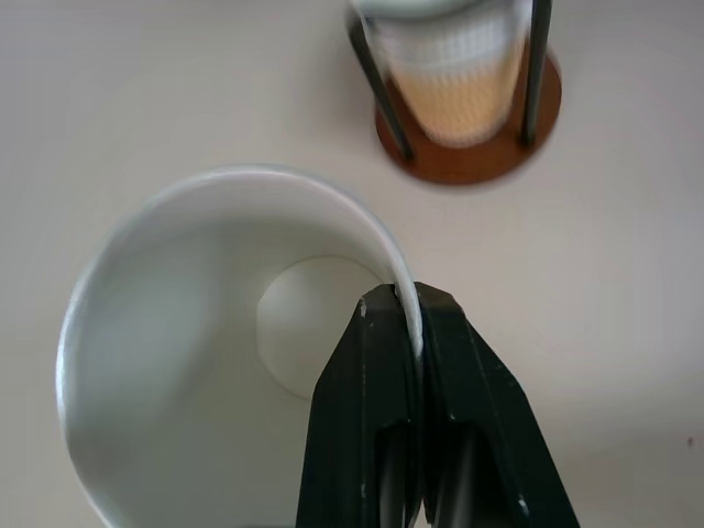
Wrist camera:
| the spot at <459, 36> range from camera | 149 millimetres |
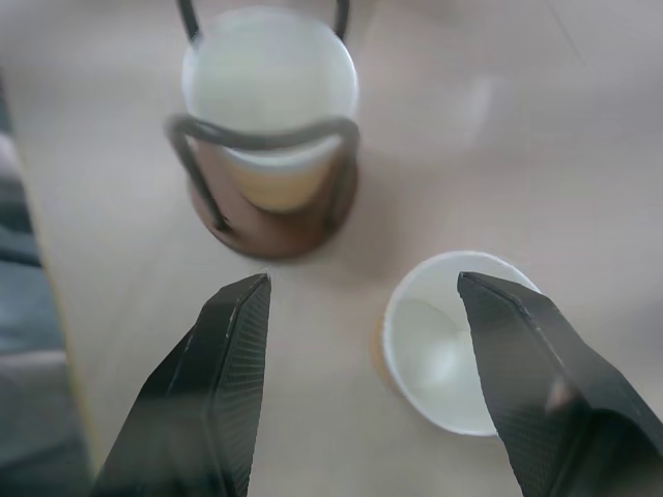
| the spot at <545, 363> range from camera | 65 millimetres |
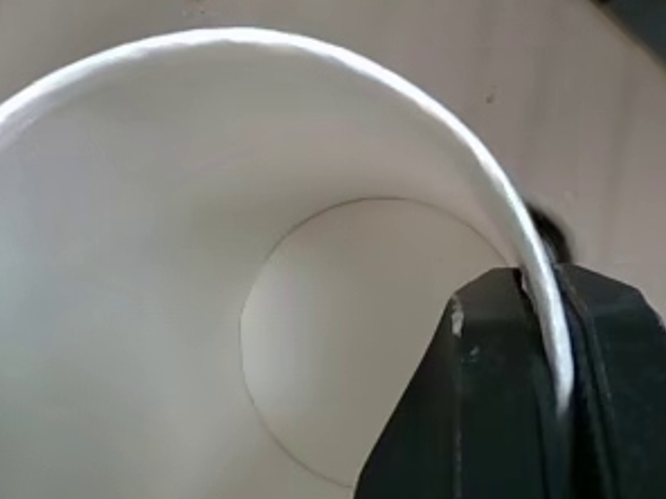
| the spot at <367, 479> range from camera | 66 millimetres |
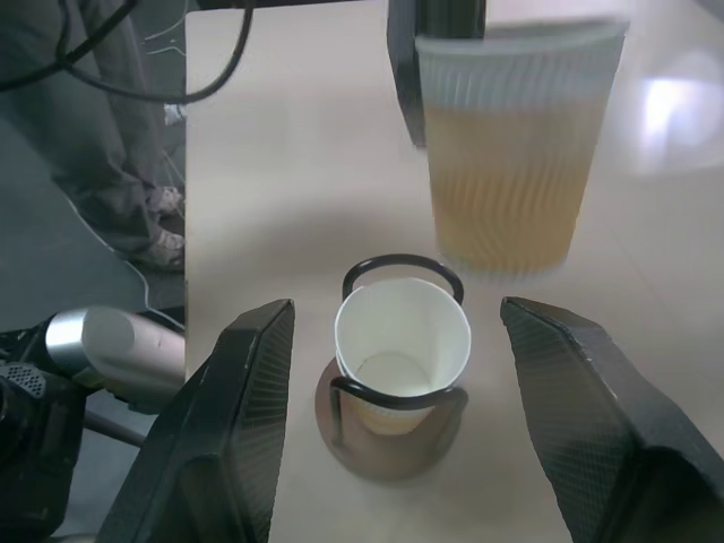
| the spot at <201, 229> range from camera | 400 millimetres |
